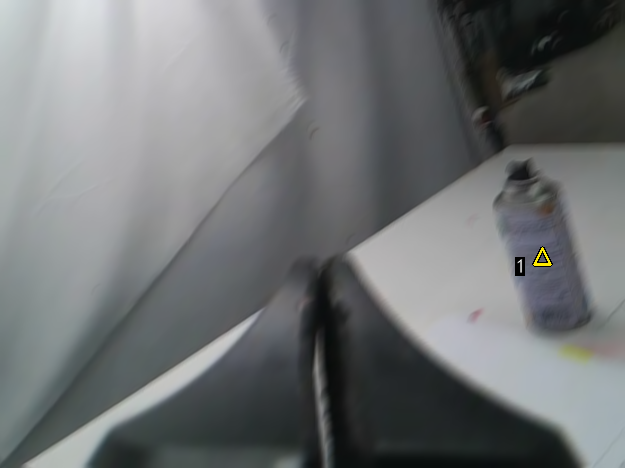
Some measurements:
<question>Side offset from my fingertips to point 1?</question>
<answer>Right by 20.3 cm.</answer>
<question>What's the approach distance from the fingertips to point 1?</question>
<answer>34.5 cm.</answer>
